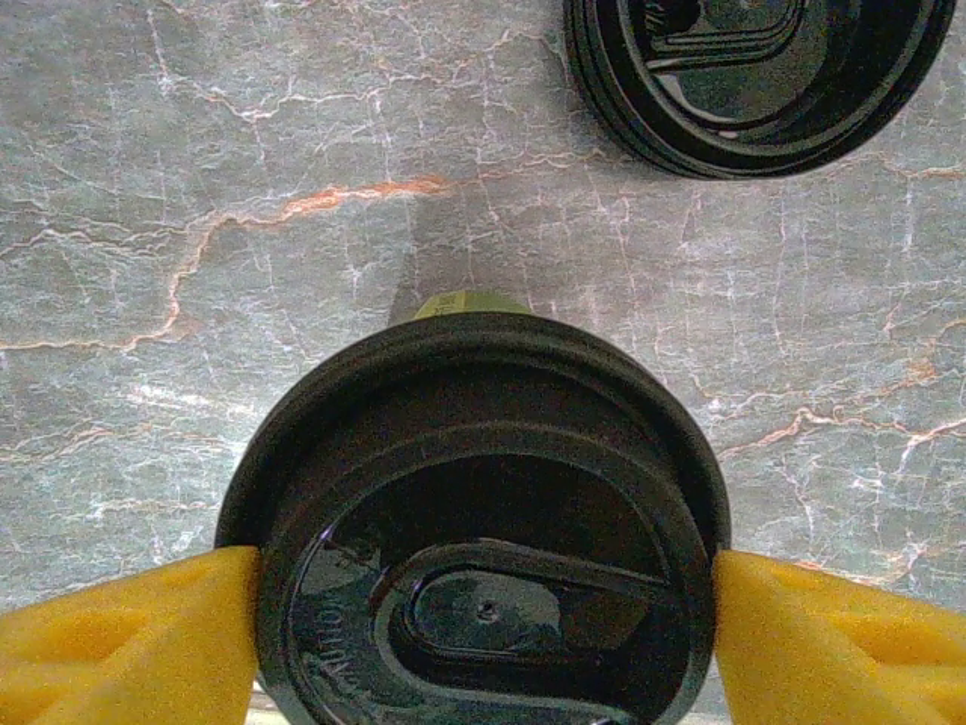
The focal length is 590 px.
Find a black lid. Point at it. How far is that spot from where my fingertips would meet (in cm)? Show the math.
Where the fingertips would meet: at (491, 579), depth ≈ 9.3 cm
Black lid: at (716, 89), depth ≈ 15.8 cm
Forward = object depth − fingertip depth = 15.8 − 9.3 = 6.5 cm
Right of the fingertips ≈ 6.1 cm
Down from the fingertips ≈ -10.7 cm
Straight-line distance = √(forward² + right² + down²) = √(6.5² + 6.1² + (-10.7)²) = 13.9 cm
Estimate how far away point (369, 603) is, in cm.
8.5
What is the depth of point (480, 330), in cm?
8.9
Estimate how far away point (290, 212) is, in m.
0.189
